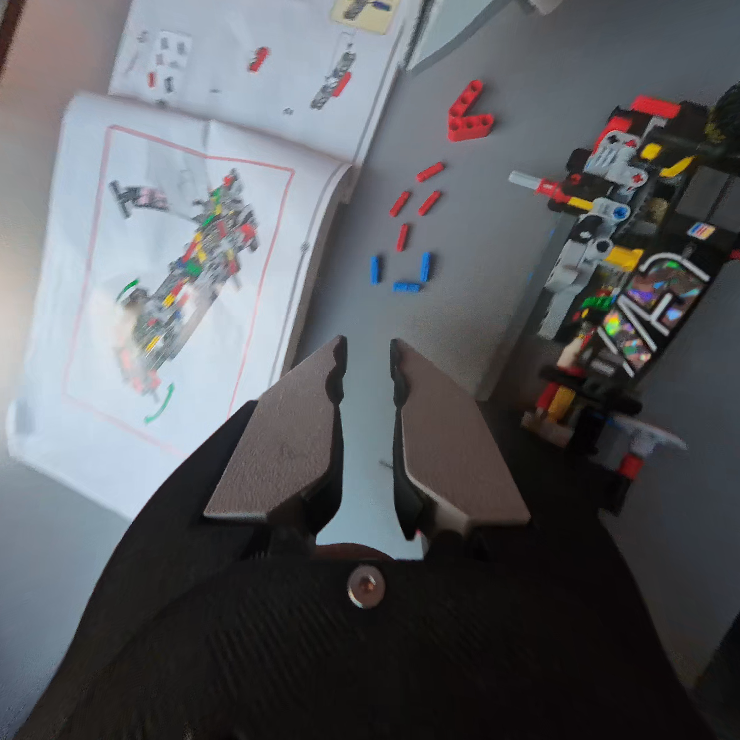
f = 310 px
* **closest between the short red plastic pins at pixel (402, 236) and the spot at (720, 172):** spot at (720, 172)
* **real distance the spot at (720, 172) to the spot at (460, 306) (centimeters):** 10.5
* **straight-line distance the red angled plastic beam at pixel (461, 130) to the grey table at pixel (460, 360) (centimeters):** 12.7
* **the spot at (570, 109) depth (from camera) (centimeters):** 16.7
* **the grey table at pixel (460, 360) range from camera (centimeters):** 17.9
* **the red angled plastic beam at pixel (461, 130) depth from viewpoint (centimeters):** 17.0
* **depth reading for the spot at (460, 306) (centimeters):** 17.9
